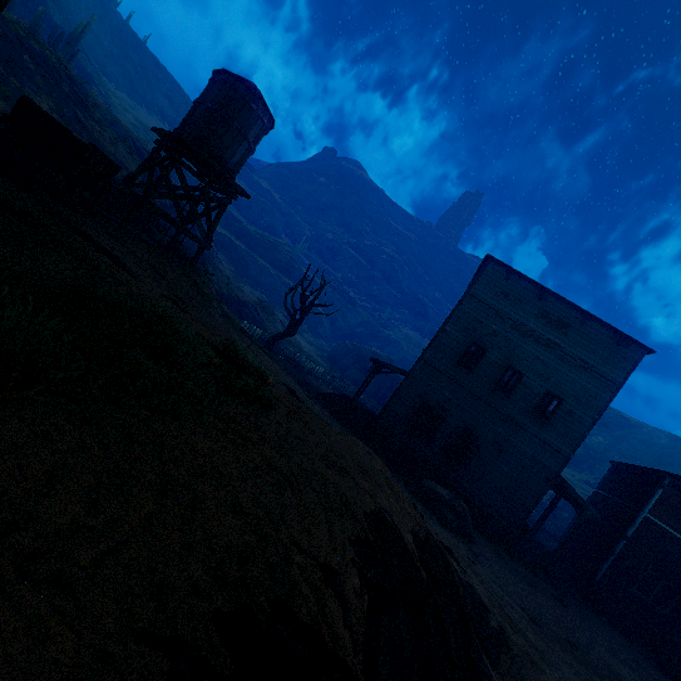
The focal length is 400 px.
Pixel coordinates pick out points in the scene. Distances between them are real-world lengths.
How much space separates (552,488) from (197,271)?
2185 cm

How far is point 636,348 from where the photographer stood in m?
18.6

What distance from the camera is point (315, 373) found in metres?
33.2

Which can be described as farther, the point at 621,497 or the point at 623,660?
the point at 621,497

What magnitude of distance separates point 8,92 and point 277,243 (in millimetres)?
49992

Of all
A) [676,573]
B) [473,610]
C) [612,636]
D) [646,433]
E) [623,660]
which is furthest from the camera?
[646,433]

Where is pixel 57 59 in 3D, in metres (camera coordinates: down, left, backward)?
(-16.66, 16.84, -23.11)

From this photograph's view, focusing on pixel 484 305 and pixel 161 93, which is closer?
pixel 484 305

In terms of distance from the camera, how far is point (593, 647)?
1343 centimetres

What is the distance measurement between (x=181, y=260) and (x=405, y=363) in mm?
67342

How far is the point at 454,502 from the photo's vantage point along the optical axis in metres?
16.1

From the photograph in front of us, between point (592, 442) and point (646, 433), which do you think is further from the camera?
point (646, 433)

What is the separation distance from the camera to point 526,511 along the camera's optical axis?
18626 millimetres

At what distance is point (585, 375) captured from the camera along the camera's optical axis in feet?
61.9

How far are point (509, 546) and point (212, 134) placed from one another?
2081cm

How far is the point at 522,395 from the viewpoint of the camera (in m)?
19.2

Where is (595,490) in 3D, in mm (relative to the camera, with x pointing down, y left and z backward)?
(9601, -16213, -26269)

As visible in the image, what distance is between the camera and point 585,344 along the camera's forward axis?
19.0 metres

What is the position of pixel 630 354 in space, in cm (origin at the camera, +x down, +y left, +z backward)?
(61, -1312, -1865)

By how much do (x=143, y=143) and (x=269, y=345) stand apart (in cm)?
2340

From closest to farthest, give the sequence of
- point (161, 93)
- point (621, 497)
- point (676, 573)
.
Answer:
point (676, 573) < point (621, 497) < point (161, 93)

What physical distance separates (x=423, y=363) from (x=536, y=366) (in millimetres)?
5200

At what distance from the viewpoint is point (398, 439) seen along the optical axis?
1990 centimetres
